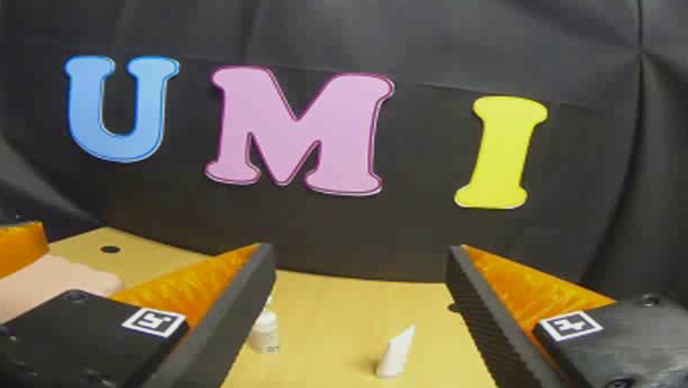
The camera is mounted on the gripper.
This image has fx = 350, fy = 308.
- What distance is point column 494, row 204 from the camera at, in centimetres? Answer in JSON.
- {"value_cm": 71.2}
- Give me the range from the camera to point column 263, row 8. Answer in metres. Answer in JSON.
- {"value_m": 0.573}
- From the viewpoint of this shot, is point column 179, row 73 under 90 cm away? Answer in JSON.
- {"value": true}
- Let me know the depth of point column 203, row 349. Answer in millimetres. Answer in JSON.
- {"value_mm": 76}
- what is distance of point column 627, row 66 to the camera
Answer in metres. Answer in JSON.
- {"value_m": 0.566}
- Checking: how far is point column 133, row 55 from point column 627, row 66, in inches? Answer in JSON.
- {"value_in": 47.8}
